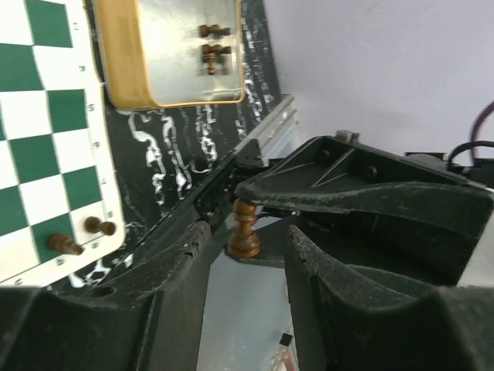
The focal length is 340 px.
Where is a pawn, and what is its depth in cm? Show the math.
Location: (244, 239)
Opposite edges: (241, 257), (250, 205)
Size in pixels = √((250 - 241)² + (257 - 205)²) = 53 px
Actual size ≈ 2.6 cm
Distance = focal length · actual size / size in pixels = 340 · 2.6 / 53 = 16.7 cm
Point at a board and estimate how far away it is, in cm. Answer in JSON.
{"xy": [24, 181], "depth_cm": 27.6}
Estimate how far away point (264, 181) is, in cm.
16.7
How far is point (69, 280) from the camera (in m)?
0.320
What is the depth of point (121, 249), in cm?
37.3
